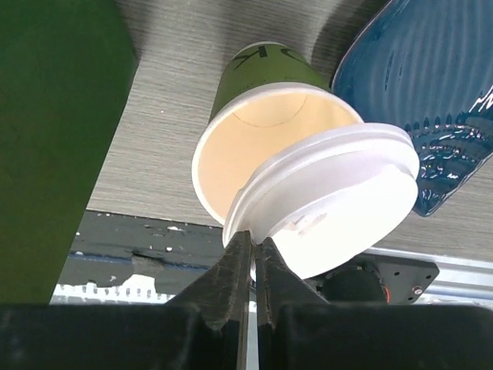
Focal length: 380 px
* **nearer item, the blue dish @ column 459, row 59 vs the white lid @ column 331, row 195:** The white lid.
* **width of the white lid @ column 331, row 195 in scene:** 7.0 centimeters.
